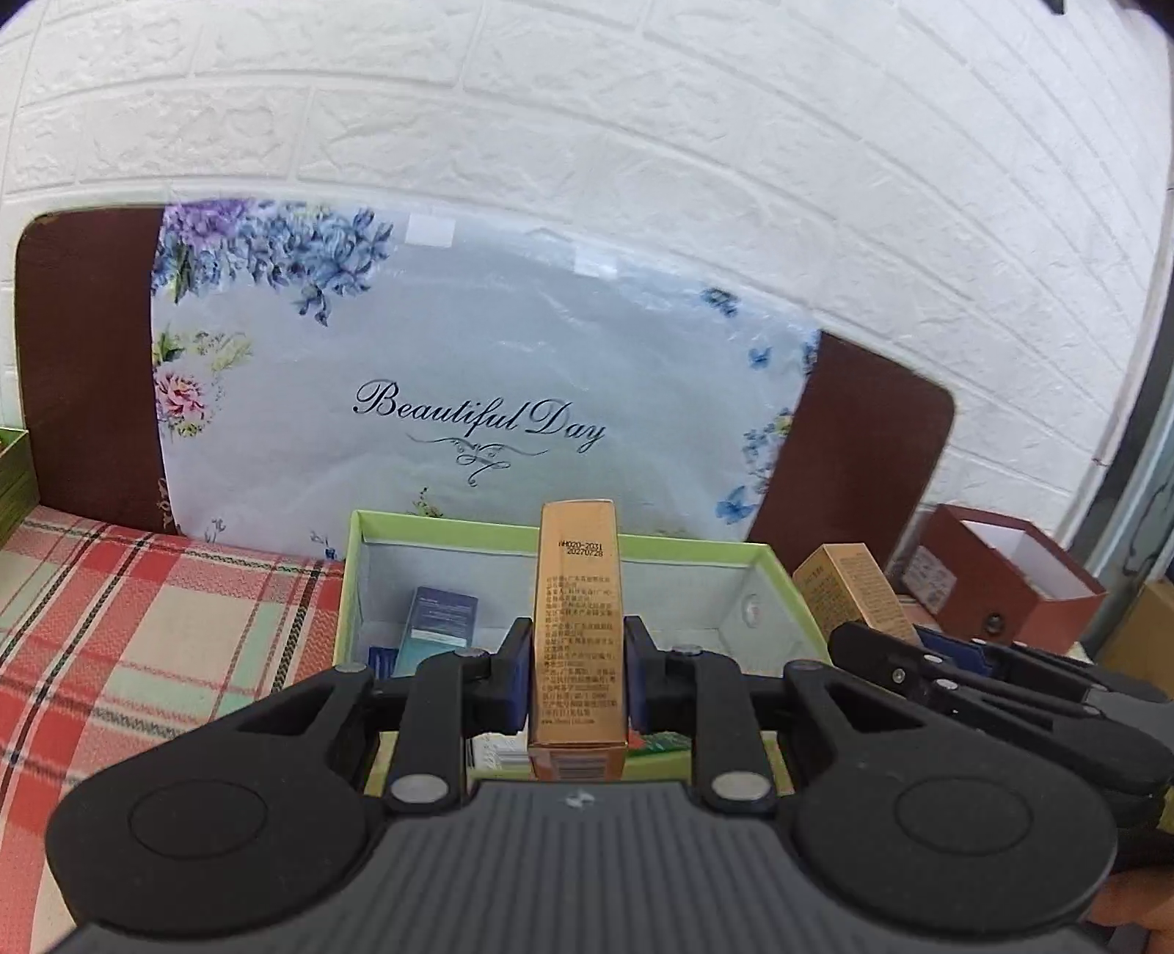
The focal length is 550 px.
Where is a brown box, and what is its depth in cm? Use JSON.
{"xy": [577, 704], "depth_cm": 11.7}
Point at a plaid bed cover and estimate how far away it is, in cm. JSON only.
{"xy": [132, 637], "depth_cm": 25.4}
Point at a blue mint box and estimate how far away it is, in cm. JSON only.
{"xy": [442, 617], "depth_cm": 30.9}
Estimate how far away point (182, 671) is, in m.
0.253
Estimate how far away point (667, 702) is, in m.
0.099
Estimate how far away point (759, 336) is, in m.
0.373
